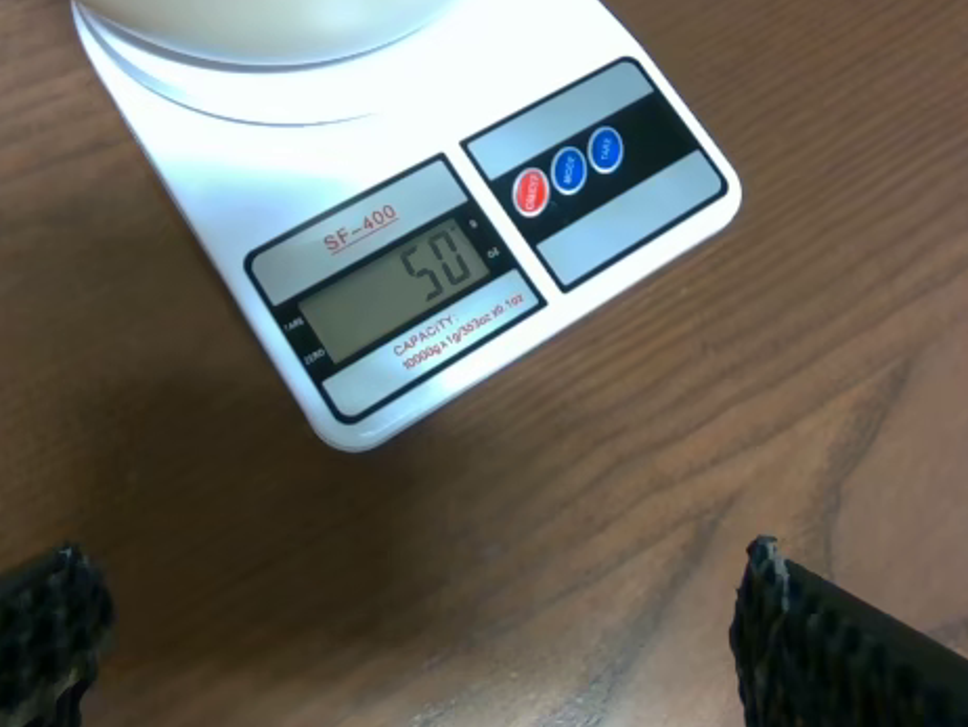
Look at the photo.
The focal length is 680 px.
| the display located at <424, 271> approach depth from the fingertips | 0.11 m |
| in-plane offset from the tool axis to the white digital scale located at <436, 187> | 0.00 m to the right; 0.03 m up |
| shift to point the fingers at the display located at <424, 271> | 0.00 m to the right; 0.01 m up |
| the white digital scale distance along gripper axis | 0.13 m |
